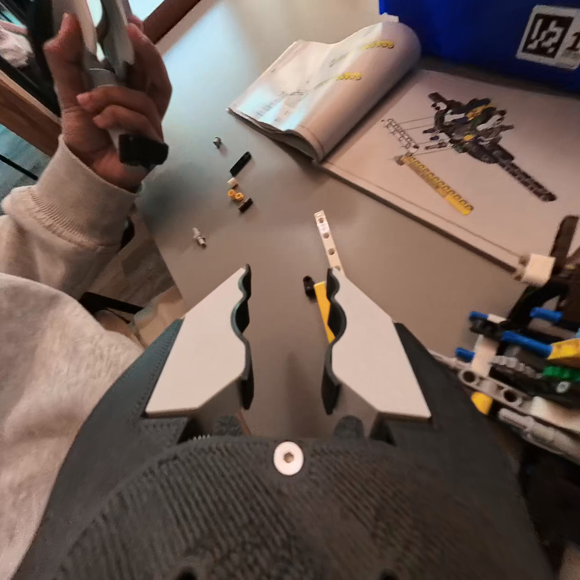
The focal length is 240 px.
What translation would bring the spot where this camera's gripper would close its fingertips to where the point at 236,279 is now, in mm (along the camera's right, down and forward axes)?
(-25, 10, -36)

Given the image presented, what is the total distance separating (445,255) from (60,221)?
0.357 meters

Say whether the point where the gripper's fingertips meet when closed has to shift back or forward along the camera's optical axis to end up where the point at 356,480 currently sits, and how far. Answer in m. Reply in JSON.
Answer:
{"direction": "back", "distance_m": 0.106}

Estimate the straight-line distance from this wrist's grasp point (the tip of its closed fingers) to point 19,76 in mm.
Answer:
832

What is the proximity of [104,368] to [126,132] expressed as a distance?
8.46 inches

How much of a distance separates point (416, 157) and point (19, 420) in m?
0.350

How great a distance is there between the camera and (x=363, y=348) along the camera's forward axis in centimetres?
8.0

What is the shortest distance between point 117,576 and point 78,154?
324 mm

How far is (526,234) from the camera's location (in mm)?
152

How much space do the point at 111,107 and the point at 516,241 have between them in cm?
33.0

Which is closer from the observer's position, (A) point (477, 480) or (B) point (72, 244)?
(A) point (477, 480)

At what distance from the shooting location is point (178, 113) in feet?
1.205

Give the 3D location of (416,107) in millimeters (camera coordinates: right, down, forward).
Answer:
(110, -158, 212)

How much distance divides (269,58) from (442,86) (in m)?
0.240

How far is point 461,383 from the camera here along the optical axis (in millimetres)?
119

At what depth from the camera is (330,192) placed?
21.9 cm

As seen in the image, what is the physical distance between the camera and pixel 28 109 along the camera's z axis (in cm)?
121.0

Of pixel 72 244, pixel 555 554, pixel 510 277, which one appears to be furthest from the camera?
pixel 72 244

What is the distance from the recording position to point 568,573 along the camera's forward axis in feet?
0.346

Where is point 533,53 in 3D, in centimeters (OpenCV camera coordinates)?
(17.2, -16.8, 17.2)

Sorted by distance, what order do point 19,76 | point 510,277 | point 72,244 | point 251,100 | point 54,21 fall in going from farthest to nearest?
point 19,76, point 251,100, point 72,244, point 54,21, point 510,277

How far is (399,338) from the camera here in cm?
8.4

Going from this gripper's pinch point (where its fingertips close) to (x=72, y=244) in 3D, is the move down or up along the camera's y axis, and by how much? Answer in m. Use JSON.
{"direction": "up", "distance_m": 0.034}

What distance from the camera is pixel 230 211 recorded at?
0.257 m

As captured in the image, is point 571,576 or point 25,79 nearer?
point 571,576

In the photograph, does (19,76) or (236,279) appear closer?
(236,279)

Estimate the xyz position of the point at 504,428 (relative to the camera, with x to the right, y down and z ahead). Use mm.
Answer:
(113, 73, 128)
